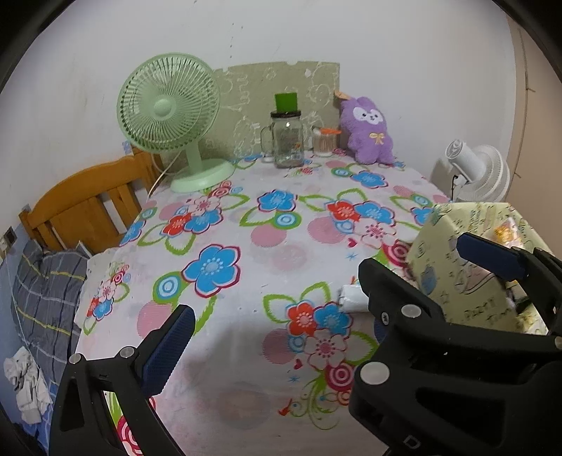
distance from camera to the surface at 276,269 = 10 inches.
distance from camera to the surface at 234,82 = 18 inches.
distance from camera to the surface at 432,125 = 22 inches.
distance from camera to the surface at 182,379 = 6 inches.
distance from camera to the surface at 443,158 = 26 inches.
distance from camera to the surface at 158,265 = 11 inches.
